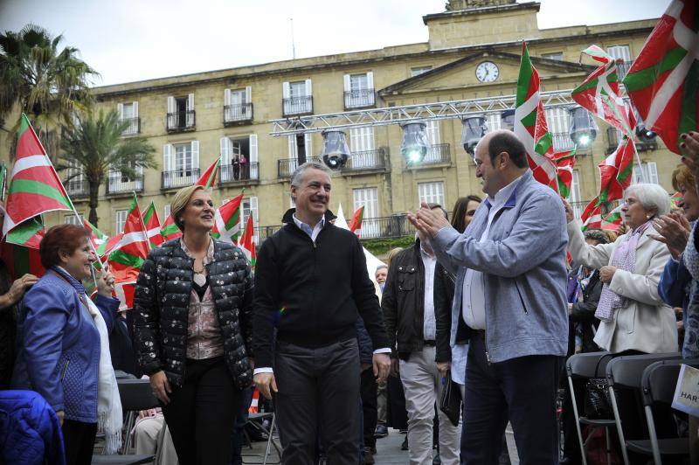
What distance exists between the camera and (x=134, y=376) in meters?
6.05

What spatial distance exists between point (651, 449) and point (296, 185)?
2.68 metres

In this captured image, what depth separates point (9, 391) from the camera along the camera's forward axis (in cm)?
327

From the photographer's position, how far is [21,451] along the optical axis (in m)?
3.11

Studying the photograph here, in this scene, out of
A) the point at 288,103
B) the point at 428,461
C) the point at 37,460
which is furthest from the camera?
the point at 288,103

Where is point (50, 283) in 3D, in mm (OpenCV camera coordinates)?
(-1811, 309, 3988)

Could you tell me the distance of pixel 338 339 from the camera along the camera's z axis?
3.94m

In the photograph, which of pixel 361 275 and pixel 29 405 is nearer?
pixel 29 405

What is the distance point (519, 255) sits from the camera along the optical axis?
10.3 ft

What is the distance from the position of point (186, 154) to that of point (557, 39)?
20715 mm

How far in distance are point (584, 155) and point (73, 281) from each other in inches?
1257

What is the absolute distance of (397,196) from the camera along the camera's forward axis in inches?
1337

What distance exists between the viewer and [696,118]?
377 cm

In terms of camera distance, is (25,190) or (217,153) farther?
(217,153)

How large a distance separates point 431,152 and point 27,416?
104 feet

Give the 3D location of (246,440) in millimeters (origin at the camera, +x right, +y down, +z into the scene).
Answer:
(-1242, 2521, 7973)

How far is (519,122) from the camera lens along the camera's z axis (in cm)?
671

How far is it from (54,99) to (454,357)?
21.1m

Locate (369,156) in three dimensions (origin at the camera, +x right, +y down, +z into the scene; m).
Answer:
(1.03, -4.01, 34.53)

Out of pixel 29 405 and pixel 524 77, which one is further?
pixel 524 77

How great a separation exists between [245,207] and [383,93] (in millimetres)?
9551

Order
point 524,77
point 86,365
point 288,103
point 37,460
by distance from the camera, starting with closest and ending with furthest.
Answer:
point 37,460 → point 86,365 → point 524,77 → point 288,103

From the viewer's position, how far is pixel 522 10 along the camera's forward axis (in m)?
33.8
